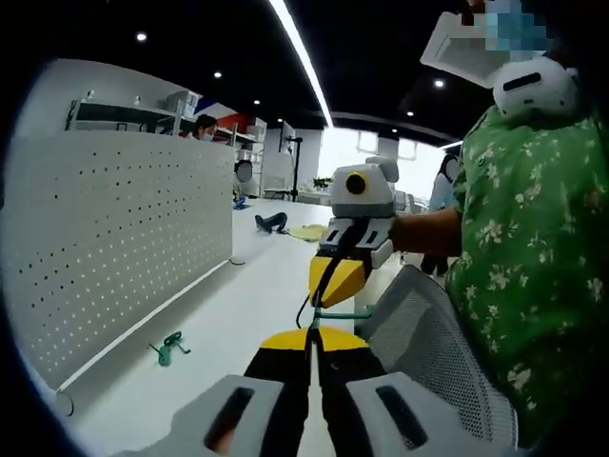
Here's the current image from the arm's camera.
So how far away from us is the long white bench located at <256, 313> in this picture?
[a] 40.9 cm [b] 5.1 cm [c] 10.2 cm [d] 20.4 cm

a

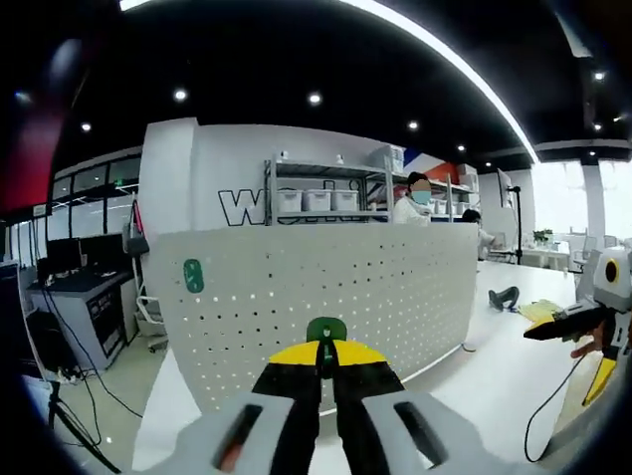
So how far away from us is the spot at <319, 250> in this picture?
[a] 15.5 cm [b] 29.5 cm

b

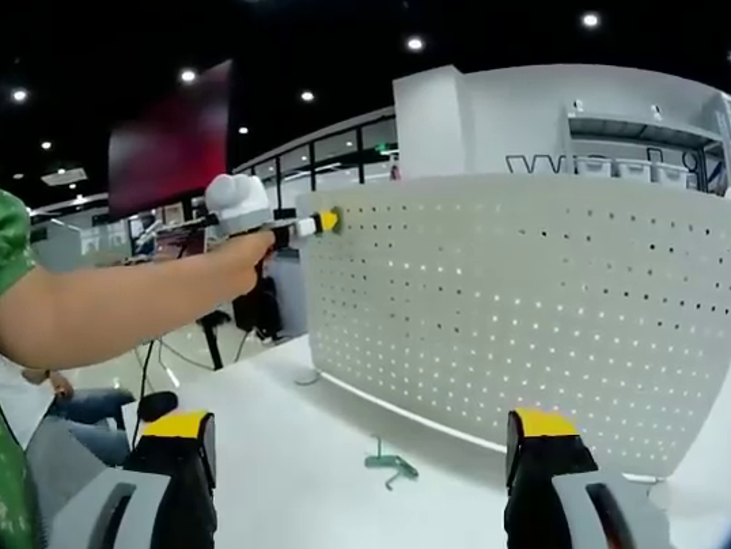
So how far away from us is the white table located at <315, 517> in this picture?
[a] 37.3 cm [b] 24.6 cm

b

